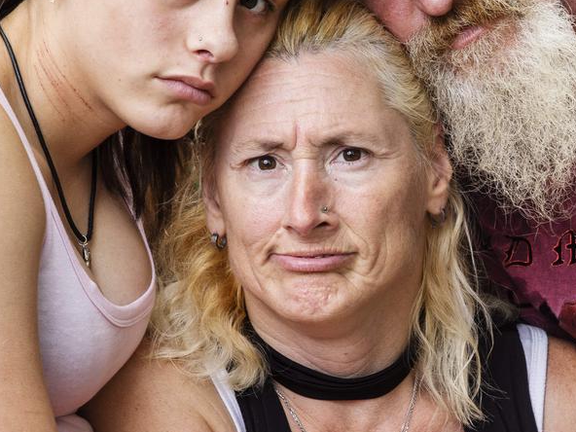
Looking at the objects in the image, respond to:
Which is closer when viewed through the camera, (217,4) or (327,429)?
(217,4)

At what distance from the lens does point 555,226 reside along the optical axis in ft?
9.49

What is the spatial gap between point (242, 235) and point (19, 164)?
63 cm

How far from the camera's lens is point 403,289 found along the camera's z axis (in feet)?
9.40

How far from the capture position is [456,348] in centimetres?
288

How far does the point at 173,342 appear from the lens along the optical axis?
2.83 metres

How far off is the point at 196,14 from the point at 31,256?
0.56 meters

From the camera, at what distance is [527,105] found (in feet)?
8.88

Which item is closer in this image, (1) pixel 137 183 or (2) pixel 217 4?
(2) pixel 217 4

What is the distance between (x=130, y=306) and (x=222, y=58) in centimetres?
57

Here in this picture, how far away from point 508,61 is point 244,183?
0.65m

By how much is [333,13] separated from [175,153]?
0.57 meters

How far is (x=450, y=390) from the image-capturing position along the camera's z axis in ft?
9.37

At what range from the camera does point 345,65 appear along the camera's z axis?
265 cm

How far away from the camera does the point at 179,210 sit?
299cm

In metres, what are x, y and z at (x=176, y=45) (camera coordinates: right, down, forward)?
(-0.22, -0.33, 2.34)

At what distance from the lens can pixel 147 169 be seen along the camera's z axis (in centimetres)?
292

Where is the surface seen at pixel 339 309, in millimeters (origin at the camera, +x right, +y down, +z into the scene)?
(112, 204, 2624)

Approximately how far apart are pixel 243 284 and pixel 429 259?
0.47 meters

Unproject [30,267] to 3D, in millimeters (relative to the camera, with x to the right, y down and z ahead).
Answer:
(-458, 90, 2174)
